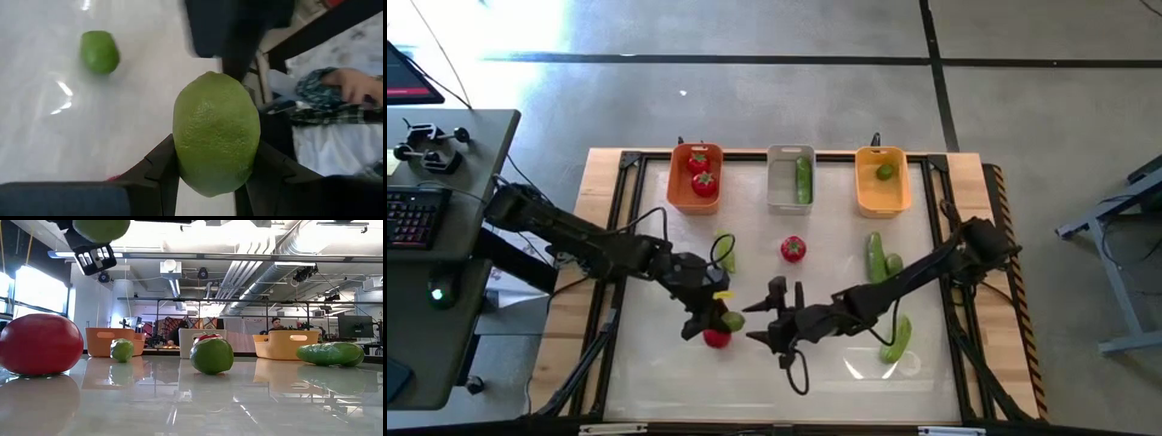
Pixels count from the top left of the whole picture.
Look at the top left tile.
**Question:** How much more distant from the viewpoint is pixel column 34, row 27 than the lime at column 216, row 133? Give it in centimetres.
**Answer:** Approximately 13.8 cm.

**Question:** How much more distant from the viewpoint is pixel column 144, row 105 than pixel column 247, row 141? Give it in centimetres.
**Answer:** Approximately 19.4 cm.

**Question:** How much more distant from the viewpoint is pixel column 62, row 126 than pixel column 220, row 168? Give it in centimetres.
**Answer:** Approximately 12.6 cm.

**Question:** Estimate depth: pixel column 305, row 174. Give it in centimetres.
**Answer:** Approximately 6.1 cm.

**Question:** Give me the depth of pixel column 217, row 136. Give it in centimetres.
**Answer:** Approximately 7.6 cm.

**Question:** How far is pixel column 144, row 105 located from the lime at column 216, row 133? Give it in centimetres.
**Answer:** Approximately 20.8 cm.

